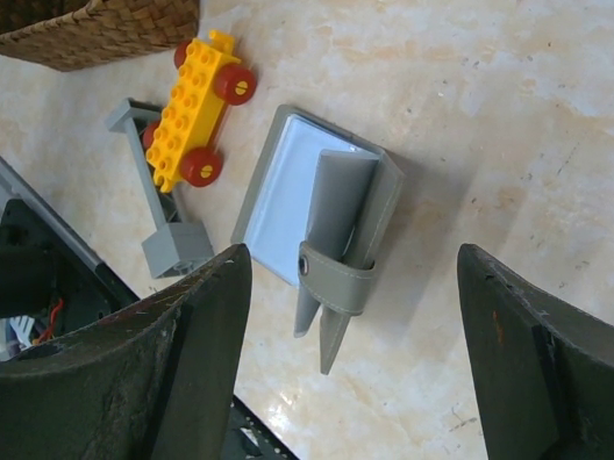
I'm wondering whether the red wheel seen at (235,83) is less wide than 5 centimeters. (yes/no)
yes
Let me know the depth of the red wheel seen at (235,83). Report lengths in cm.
33.6
